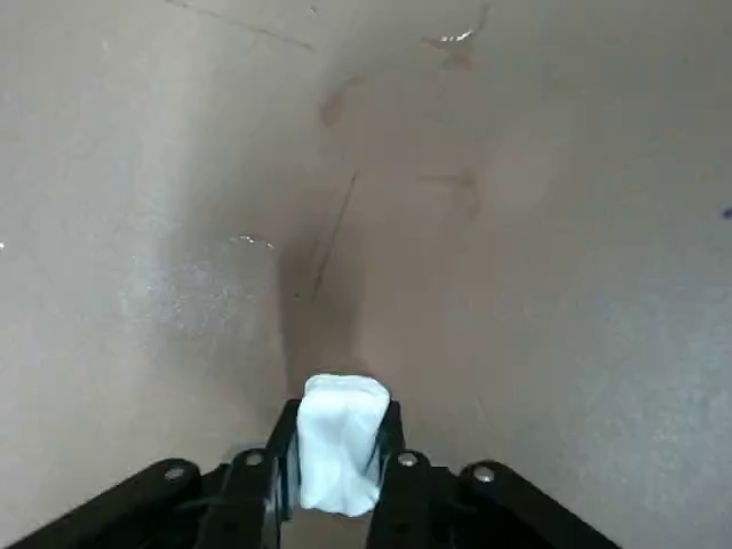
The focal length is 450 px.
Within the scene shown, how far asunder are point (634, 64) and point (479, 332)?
9.2 cm

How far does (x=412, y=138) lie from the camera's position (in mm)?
135

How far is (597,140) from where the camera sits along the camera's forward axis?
0.434 ft

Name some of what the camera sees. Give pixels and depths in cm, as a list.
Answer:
- modeling clay sample [337, 445]: 13.5 cm

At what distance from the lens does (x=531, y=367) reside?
153 mm

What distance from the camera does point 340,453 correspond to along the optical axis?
13.5cm

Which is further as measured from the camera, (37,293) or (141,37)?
(37,293)

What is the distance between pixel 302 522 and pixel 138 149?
0.483 feet

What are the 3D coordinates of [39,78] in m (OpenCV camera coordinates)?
(-0.101, -0.062, 0.135)

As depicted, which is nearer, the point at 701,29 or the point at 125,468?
the point at 701,29

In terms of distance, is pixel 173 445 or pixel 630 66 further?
pixel 173 445

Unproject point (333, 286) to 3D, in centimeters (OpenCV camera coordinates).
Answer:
(-1.2, 0.2, 14.9)

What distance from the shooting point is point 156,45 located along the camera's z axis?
0.431 ft

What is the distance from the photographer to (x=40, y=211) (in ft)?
0.480

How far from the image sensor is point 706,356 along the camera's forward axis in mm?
148

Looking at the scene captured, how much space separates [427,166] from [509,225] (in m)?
0.032

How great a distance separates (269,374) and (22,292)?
3.59 inches

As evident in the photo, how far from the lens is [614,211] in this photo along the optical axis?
5.41 inches
